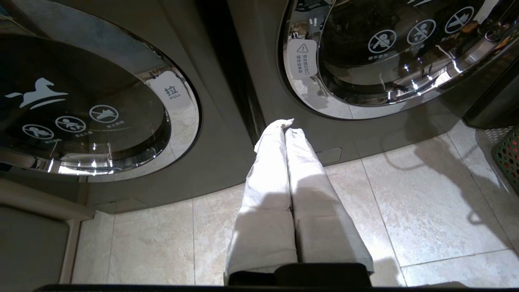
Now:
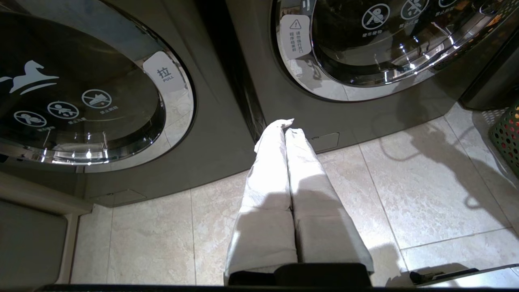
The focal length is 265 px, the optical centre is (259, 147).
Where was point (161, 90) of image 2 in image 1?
[168, 107]
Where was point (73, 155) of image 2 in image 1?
[78, 165]
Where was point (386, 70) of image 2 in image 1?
[390, 90]
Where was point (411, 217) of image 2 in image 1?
[412, 234]
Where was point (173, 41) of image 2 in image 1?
[181, 62]
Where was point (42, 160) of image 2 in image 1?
[48, 170]
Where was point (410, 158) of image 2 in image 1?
[413, 174]
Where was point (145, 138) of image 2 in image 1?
[149, 150]
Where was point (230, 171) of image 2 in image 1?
[232, 182]
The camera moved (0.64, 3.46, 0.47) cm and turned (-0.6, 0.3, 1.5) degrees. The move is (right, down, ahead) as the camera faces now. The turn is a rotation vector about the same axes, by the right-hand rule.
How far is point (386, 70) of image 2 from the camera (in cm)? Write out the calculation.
In image 1: (390, 90)
Lens distortion: small
Corrected for the turn = (390, 90) rotated by (0.6, -0.3, -1.5) degrees = (387, 84)
Parallax in y = 84 - 70 = 14 px
Pixels from centre = 84 - 147 = -63 px
Depth = (focal length * move down - pixels from centre * move ahead) / parallax = (265 * 3.46 - (-63) * 0.47) / 14 = (916.9 - (-29.61)) / 14 = 946.51 / 14 = 67.6 cm
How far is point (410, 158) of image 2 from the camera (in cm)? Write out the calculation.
In image 1: (413, 174)
Lens distortion: small
Corrected for the turn = (413, 174) rotated by (0.6, -0.3, -1.5) degrees = (412, 167)
Parallax in y = 167 - 158 = 9 px, too small to triangulate
Depth ~ 94.6 cm
